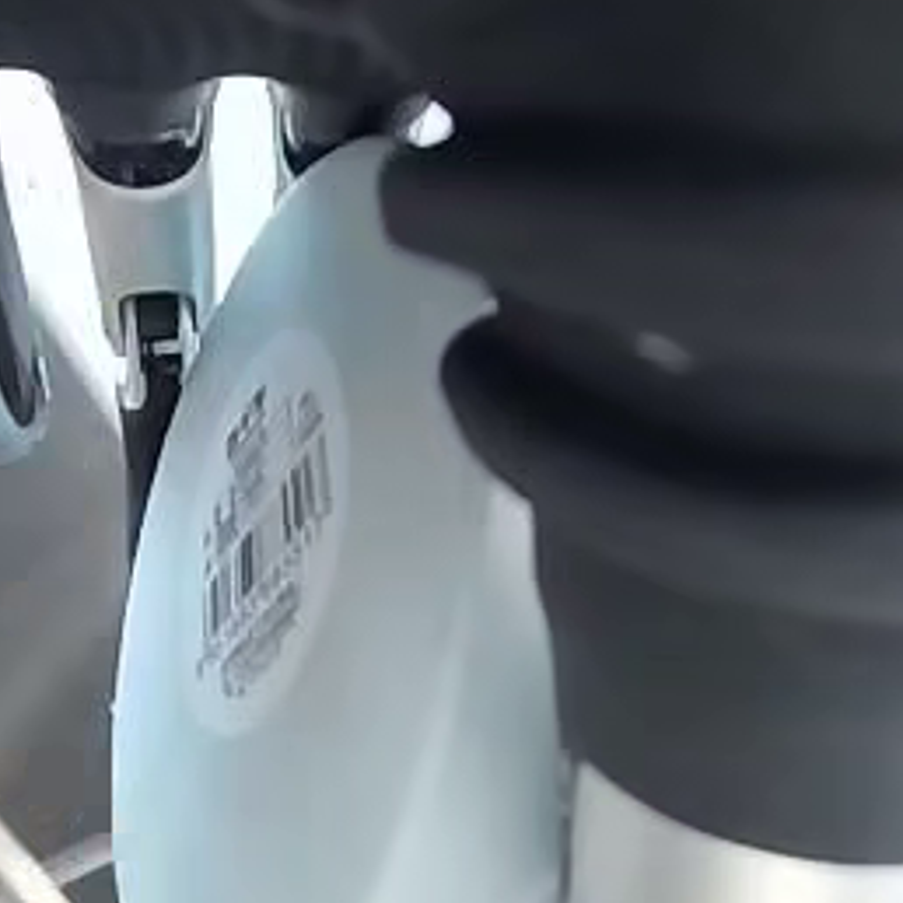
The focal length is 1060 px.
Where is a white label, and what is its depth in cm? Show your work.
Pixel: (274, 505)
Edges: (253, 721), (283, 338)
Span in pixels = sqrt((283 - 253)^2 + (721 - 338)^2) = 384 px
Actual span ≈ 3.5 cm
Distance = focal length * actual span / span in pixels = 1060 * 3.5 / 384 = 9.7 cm
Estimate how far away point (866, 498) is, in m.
0.05
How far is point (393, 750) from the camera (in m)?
0.08
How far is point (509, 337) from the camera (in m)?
0.06
